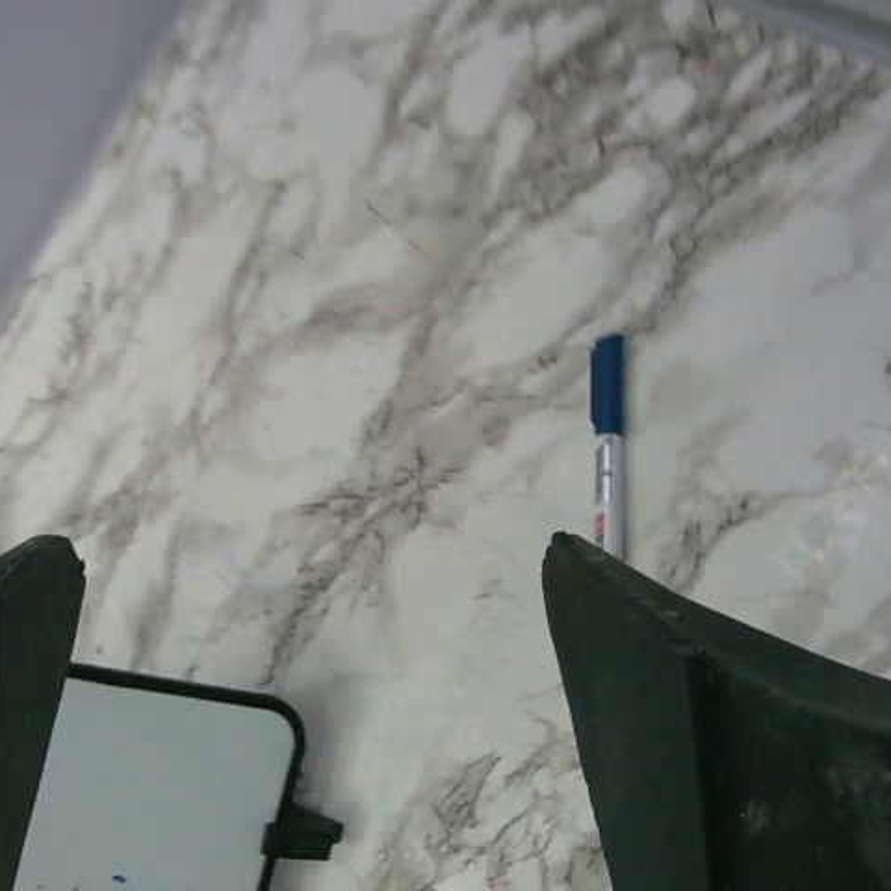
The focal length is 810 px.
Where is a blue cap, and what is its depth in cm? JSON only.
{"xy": [609, 344], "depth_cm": 33.1}
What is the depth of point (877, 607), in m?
0.262
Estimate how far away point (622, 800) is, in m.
0.122
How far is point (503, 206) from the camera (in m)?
0.378
